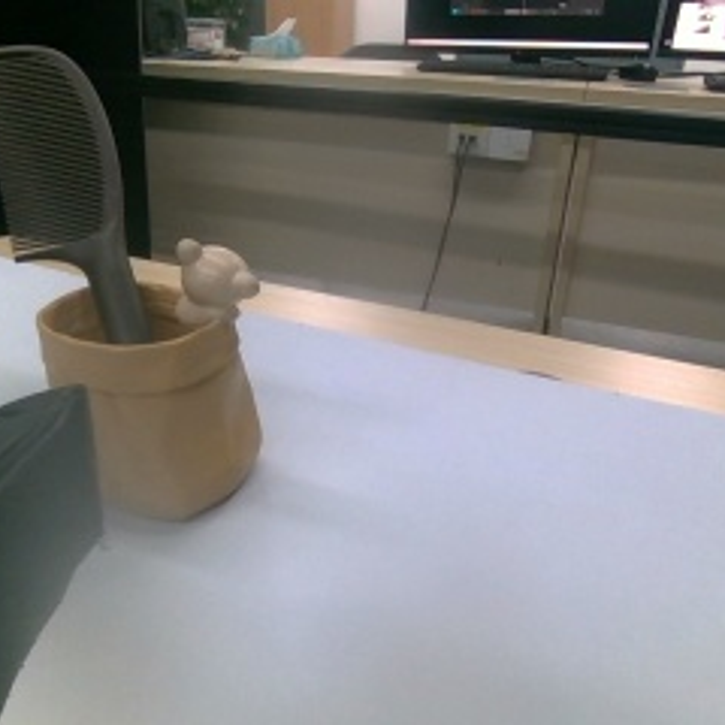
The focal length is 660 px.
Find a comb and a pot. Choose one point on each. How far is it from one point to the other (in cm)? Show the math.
Comb: at (55, 167), depth ≈ 28.4 cm
Pot: at (155, 400), depth ≈ 24.2 cm
Offset in the image plane ≈ 11.4 cm
Depth offset = 28.4 - 24.2 = 4.2 cm
Distance = √(offset in the image plane² + depth offset²) = √(11.4² + 4.2²) = 12.1 cm
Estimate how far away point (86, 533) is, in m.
0.08
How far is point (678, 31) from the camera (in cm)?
146.5
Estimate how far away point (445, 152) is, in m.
1.44
